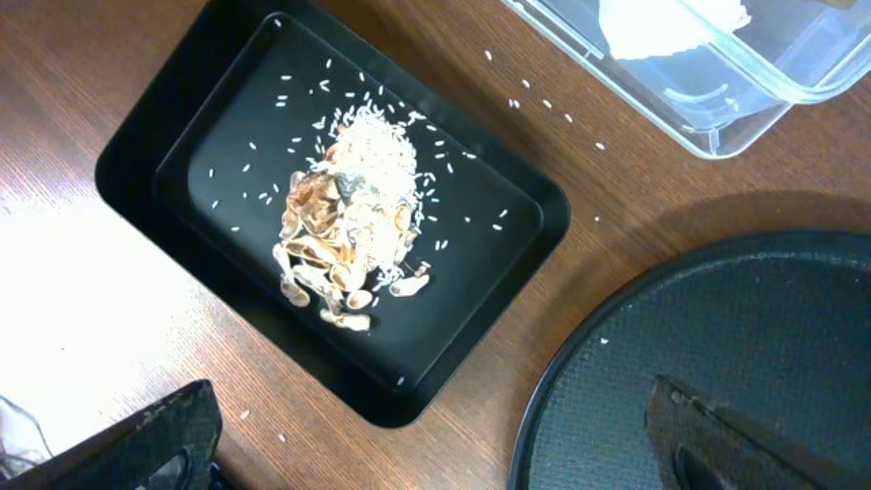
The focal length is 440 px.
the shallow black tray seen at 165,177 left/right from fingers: 0.203 metres left
